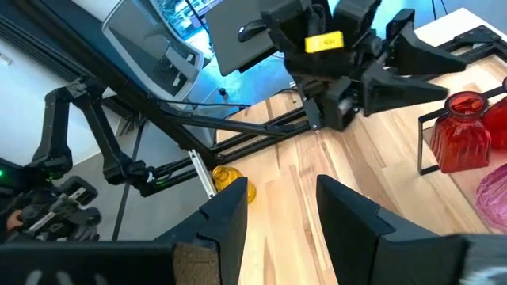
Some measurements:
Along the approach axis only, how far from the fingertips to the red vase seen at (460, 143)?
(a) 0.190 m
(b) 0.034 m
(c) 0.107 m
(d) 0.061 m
(a)

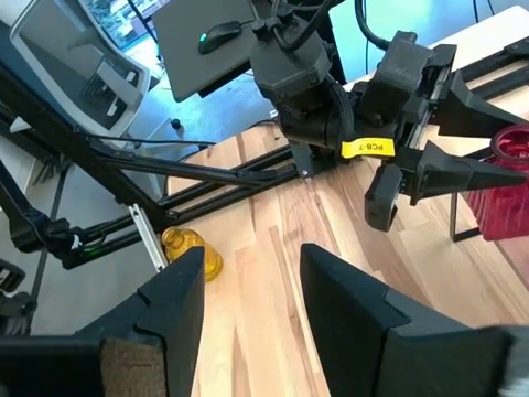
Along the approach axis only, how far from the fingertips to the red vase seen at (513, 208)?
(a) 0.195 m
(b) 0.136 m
(a)

